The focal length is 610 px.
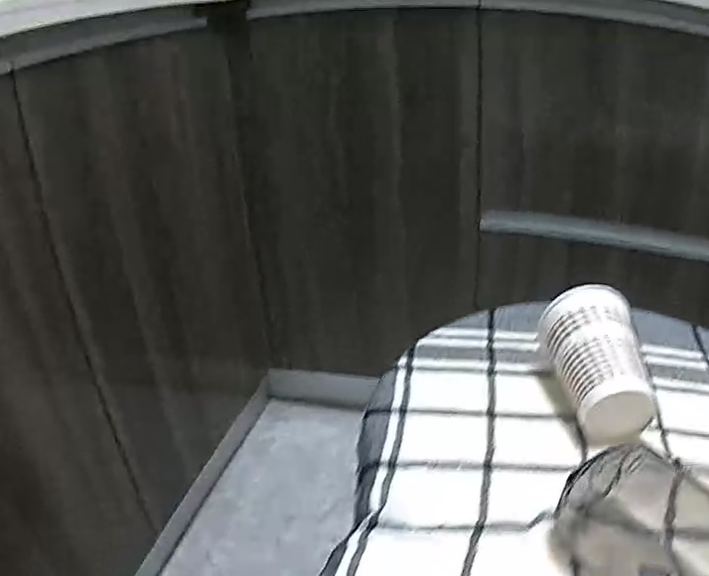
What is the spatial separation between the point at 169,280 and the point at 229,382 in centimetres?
26.8

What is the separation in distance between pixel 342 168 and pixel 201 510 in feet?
2.003

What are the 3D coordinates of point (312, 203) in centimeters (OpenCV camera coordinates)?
(-6.8, -14.1, 99.9)

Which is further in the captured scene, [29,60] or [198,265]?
[198,265]

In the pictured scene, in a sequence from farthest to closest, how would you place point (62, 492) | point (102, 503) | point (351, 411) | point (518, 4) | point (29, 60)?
1. point (351, 411)
2. point (518, 4)
3. point (102, 503)
4. point (62, 492)
5. point (29, 60)

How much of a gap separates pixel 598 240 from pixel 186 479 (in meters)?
0.729

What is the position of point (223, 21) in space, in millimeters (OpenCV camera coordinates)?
(-201, -431, 889)

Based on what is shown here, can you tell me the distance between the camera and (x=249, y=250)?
1.055 m

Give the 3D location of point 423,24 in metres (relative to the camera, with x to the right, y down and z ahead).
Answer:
(0.093, -0.384, 0.818)

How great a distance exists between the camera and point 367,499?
33.8 cm

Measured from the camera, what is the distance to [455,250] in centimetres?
96.2

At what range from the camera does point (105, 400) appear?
2.273 feet

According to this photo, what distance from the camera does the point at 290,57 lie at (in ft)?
2.929

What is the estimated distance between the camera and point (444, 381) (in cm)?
44.0

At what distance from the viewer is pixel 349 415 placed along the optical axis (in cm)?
117.0

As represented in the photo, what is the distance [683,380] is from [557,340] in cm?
12.4

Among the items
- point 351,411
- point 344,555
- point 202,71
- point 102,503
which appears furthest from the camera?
point 351,411

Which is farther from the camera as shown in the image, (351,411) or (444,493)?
(351,411)

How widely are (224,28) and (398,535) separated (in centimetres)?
83.6

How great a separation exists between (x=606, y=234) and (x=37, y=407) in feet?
2.609

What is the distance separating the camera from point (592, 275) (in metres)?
0.904

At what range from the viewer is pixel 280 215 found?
3.353ft

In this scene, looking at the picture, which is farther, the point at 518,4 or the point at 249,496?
the point at 249,496
